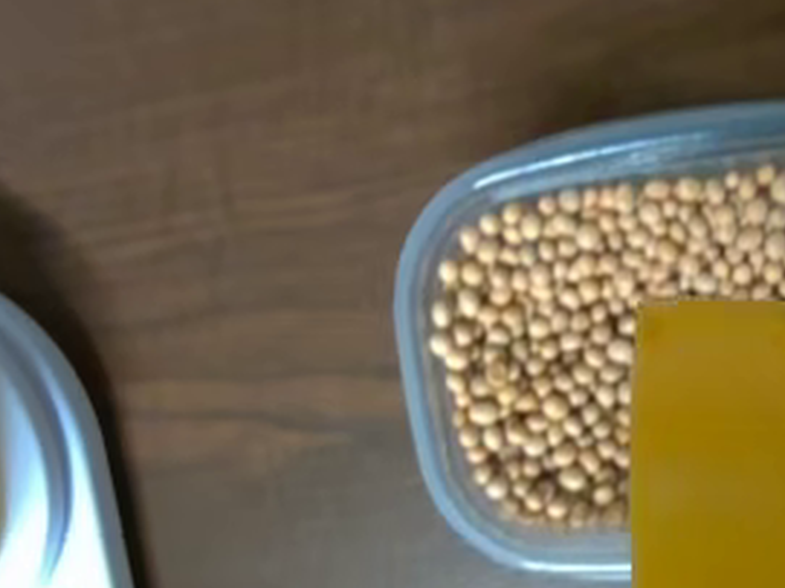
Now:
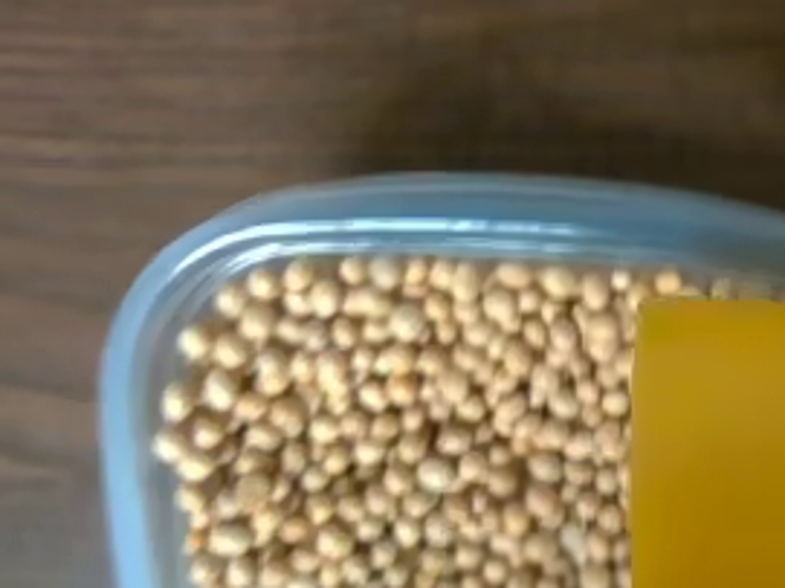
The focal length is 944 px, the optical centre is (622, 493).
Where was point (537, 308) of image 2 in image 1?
[676, 212]
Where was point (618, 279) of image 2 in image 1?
[730, 179]
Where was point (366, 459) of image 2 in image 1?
[569, 346]
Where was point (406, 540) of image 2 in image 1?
[605, 403]
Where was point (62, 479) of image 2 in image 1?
[345, 440]
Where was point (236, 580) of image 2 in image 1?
[490, 443]
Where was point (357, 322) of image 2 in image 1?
[554, 242]
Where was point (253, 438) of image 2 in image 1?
[492, 338]
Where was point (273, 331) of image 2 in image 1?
[499, 257]
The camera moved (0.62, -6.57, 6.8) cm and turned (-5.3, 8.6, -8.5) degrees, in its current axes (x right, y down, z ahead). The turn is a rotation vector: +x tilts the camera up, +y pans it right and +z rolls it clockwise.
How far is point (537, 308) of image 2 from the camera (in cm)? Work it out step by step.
Match in image 1: (676, 212)
Lens distortion: small
Without the rotation = (676, 212) rotated by (5.3, -8.6, 8.5) degrees = (583, 115)
Disparity in y = 115 - 308 = -193 px
Pixels from centre = 115 - 493 = -378 px
Depth = (focal length × move down - pixels from centre × move ahead) / disparity = (944 × (-6.57) - (-378) × 6.8) / (-193) = (-6202.08 - (-2570.4)) / (-193) = -3631.68 / (-193) = 18.8 cm
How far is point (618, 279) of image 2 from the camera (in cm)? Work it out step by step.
Match in image 1: (730, 179)
Lens distortion: small
Without the rotation = (730, 179) rotated by (5.3, -8.6, 8.5) degrees = (642, 92)
Disparity in y = 92 - 279 = -187 px
Pixels from centre = 92 - 493 = -401 px
Depth = (focal length × move down - pixels from centre × move ahead) / disparity = (944 × (-6.57) - (-401) × 6.8) / (-187) = (-6202.08 - (-2726.8)) / (-187) = -3475.28 / (-187) = 18.6 cm
